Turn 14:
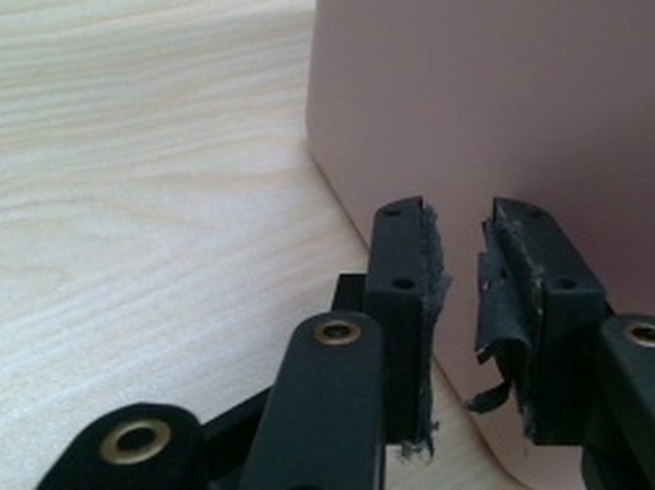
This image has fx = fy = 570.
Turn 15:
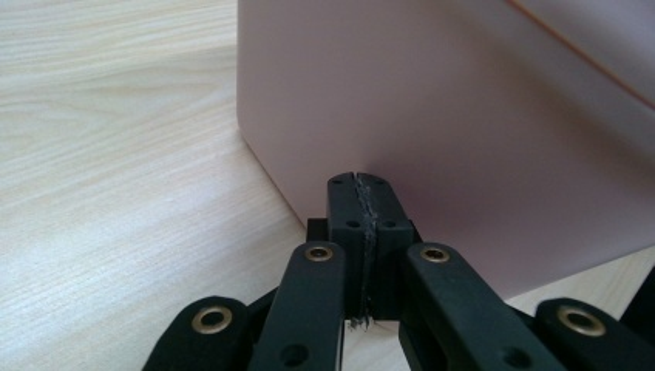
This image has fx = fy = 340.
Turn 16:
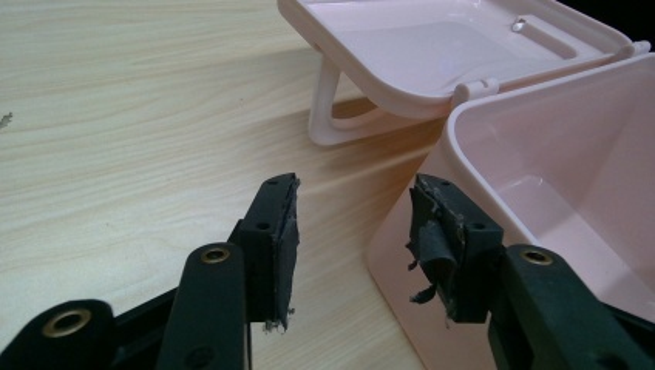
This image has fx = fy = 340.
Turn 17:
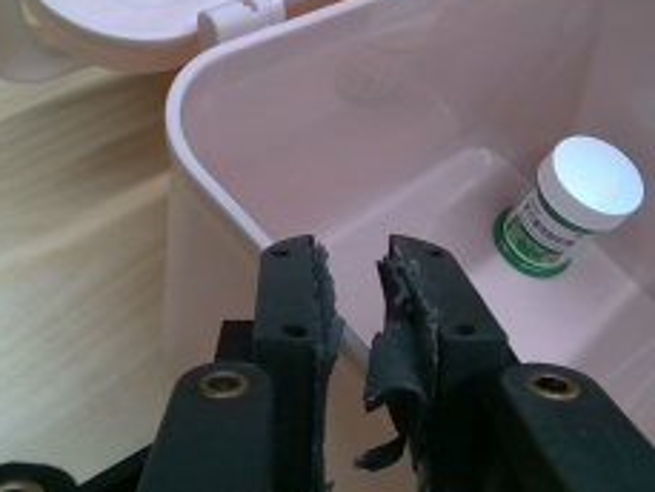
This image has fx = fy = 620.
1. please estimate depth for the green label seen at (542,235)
10.7 inches.
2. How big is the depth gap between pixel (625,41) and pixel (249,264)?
6.1 inches.
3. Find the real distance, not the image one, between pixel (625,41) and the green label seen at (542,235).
3.4 inches.
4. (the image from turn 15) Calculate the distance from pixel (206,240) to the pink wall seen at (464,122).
4.8 inches.
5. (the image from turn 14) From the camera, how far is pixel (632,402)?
2.3 inches.
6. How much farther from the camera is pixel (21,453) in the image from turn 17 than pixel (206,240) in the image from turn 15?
1.8 inches.
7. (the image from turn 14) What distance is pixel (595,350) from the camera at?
2.7 inches.
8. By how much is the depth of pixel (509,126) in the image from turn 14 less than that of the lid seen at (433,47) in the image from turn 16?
6.4 inches.
